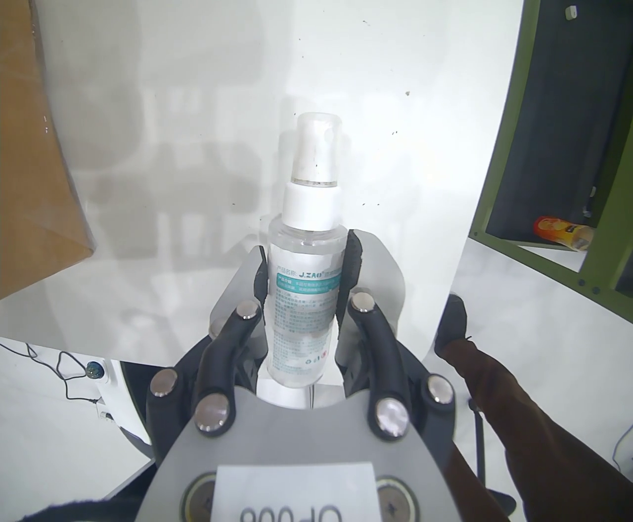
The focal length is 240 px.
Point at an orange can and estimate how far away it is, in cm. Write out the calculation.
Location: (564, 233)
Endpoints: (559, 244), (566, 220)
Apparent size = sqrt((566 - 559)**2 + (244 - 220)**2) = 25 px
True size ~ 6.0 cm
Depth = focal length * true size / apparent size = 240 * 6.0 / 25 = 57.6 cm
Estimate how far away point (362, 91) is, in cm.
12.0
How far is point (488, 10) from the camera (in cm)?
10.3
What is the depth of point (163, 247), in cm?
15.9
